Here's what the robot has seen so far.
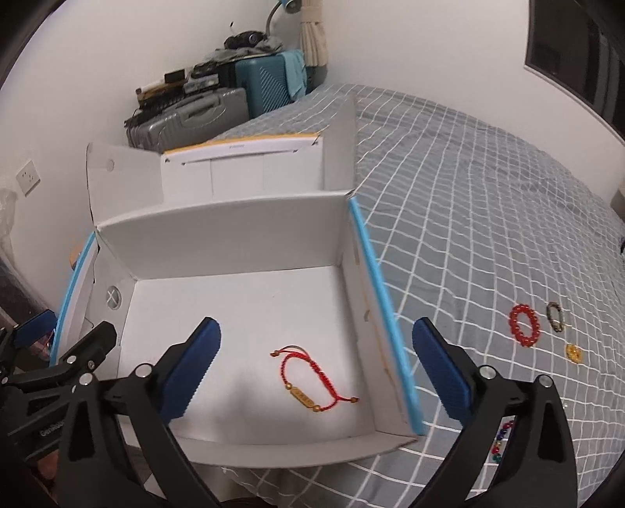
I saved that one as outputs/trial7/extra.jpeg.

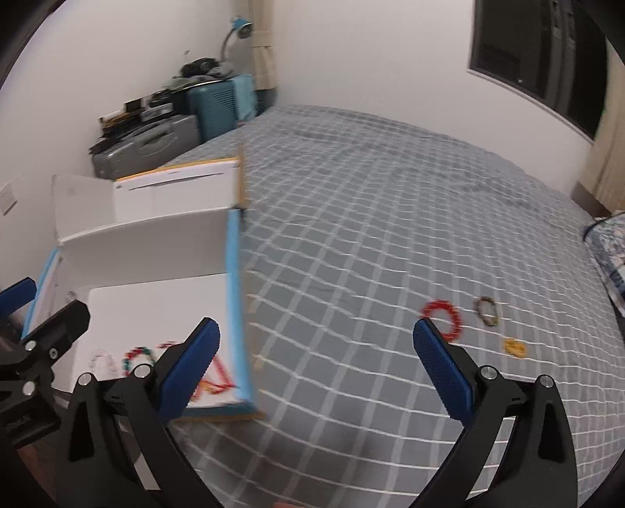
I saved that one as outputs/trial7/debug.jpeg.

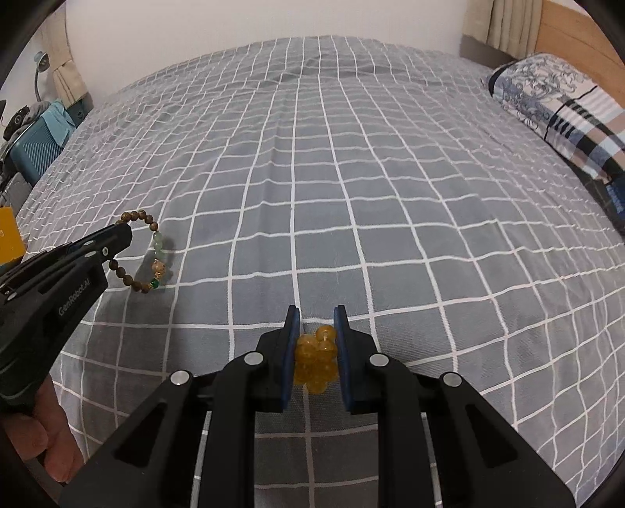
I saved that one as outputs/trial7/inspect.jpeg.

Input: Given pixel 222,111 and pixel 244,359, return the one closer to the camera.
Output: Pixel 244,359 is nearer the lens.
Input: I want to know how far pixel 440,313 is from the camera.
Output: 14.7 cm.
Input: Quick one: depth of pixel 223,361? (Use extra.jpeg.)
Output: 24.5 cm or so.
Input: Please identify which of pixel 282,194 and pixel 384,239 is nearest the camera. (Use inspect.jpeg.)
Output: Pixel 384,239.
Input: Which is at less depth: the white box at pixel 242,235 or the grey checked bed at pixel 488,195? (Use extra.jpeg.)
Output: The white box is nearer the lens.
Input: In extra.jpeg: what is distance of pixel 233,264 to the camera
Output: 30.9 cm.
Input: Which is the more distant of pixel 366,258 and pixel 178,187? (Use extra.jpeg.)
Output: Pixel 178,187 sits farther back.
